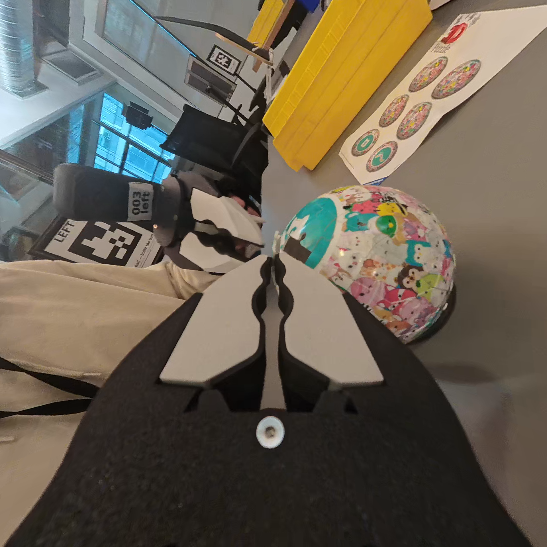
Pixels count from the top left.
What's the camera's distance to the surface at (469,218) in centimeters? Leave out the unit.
19.6
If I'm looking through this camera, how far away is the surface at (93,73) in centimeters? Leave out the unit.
364.7
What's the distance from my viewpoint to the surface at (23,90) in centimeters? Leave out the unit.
268.6
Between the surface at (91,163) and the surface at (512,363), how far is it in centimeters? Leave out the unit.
563.0
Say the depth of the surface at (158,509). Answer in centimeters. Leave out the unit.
3.9
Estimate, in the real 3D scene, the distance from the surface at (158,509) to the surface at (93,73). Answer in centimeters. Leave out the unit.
561.1
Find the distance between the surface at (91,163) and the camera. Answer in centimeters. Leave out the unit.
412.3
